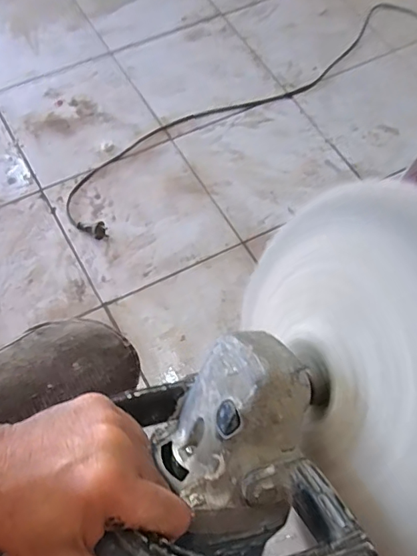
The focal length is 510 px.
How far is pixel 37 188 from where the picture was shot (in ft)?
3.442

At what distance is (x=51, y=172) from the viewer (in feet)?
3.522

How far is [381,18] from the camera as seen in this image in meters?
1.379

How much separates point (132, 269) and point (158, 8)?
74.1cm

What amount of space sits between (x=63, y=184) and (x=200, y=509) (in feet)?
2.890

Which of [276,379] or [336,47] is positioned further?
[336,47]

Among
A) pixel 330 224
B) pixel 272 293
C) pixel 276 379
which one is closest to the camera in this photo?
pixel 276 379

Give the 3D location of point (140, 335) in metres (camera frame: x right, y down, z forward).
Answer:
(-0.126, 0.113, 0.900)

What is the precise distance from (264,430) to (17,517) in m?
0.145

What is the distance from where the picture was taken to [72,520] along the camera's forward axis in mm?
224

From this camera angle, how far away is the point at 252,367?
294mm

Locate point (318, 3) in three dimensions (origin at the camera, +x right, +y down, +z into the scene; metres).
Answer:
(0.259, -0.640, 1.404)

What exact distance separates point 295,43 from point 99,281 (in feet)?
2.523

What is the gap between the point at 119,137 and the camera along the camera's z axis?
3.718ft

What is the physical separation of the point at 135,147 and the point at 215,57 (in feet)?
1.067

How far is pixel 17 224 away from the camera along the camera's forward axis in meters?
1.003

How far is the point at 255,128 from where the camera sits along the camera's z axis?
1180 mm

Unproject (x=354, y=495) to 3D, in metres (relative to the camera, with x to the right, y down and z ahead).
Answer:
(0.089, 0.135, 0.294)

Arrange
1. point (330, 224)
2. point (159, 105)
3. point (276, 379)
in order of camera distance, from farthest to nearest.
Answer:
point (159, 105), point (330, 224), point (276, 379)

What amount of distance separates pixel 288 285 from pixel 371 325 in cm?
8.3

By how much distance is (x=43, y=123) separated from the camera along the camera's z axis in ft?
3.737

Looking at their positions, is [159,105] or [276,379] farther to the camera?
[159,105]
